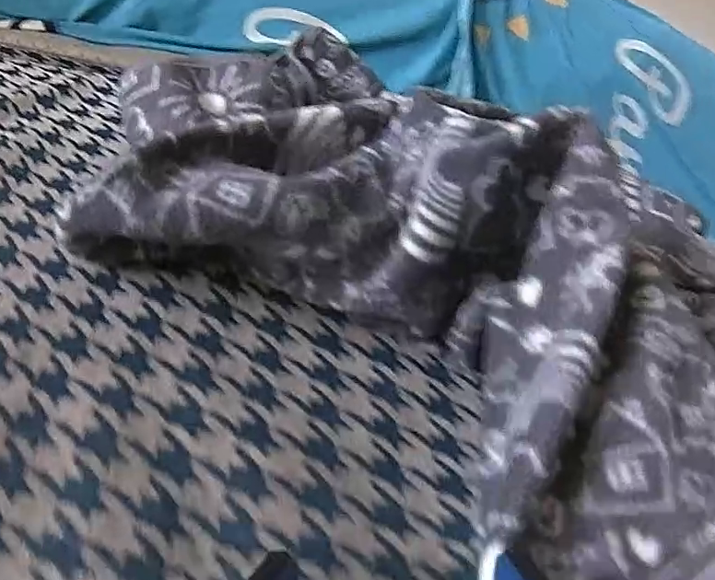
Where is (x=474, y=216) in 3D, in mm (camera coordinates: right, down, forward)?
(43, -28, 256)

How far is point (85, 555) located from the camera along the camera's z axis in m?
0.168

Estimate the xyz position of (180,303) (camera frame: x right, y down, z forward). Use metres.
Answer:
(-0.073, 0.004, 0.277)

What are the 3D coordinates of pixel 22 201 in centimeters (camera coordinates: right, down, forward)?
(-15.9, -4.7, 30.0)

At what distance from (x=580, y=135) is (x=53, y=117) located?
0.297m

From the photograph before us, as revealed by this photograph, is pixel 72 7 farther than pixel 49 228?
Yes

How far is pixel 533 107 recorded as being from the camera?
0.528 metres

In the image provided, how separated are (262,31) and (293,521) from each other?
0.404m

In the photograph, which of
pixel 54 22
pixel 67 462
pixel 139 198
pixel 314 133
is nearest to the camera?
pixel 67 462

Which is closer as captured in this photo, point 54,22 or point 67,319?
point 67,319

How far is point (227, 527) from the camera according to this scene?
194 millimetres

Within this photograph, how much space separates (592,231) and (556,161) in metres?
0.041

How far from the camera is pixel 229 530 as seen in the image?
0.631 ft

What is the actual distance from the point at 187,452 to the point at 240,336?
0.225 feet

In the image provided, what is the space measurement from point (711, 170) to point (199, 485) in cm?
54.2

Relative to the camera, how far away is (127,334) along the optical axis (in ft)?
0.824

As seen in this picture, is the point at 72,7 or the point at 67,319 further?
the point at 72,7

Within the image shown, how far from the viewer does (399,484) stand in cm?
23.2

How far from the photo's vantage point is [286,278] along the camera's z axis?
0.296m

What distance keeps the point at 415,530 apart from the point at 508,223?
0.120m

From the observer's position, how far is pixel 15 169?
1.043 feet

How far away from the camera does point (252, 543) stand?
191mm

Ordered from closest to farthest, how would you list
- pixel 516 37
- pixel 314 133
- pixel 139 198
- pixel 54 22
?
pixel 139 198 → pixel 314 133 → pixel 54 22 → pixel 516 37
